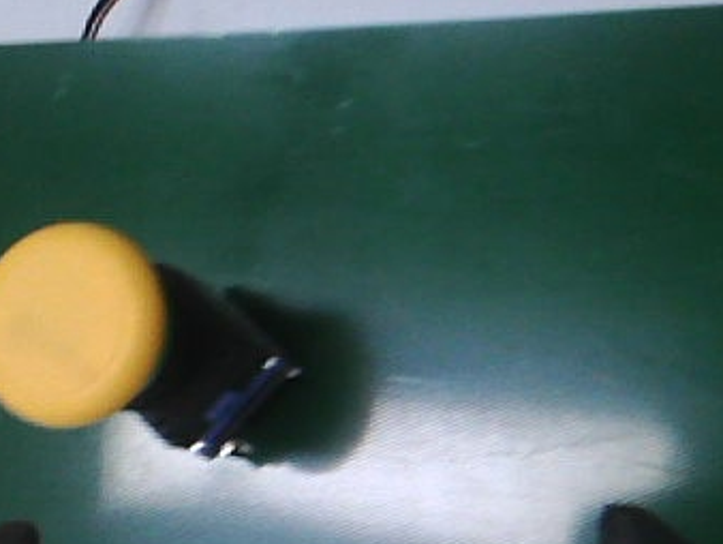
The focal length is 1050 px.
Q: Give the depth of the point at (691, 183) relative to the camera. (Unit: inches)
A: 9.3
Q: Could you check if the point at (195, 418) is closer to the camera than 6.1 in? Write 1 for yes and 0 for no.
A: 0
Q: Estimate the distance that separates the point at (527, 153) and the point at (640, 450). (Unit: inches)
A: 2.8
